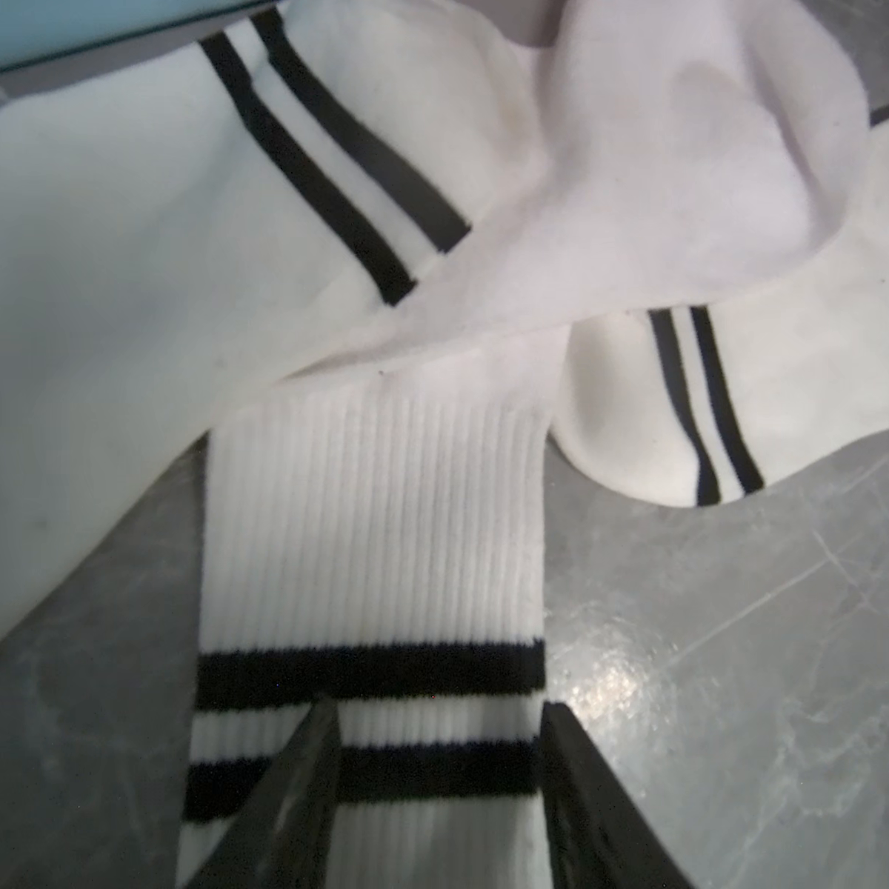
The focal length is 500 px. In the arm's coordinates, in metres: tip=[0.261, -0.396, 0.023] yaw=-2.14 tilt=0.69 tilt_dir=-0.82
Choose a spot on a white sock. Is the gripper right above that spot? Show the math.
White sock: at (371, 584)
Where the gripper would land: (443, 717)
Gap right in the image ≈ -0.016 m
Gap up in the image ≈ 0.024 m
Image right, in the arm's axes = (cos(yaw), sin(yaw)) = (cos(-2.14), sin(-2.14)) = (-0.539, -0.842)
Image up, in the arm's axes = (-sin(yaw), cos(yaw)) = (0.842, -0.539)
Move = gap right × image right + gap up × image up = -0.016 × (-0.539, -0.842) + 0.024 × (0.842, -0.539) = (0.029, 0.001) m
New position = tip + move = (0.261, -0.396) + (0.029, 0.001) = (0.290, -0.395) m
Length of the move = √(0.029² + 0.001²) = 0.029 m
Lined up (within 0.02 m)? 0.029 ≥ 0.02, so no
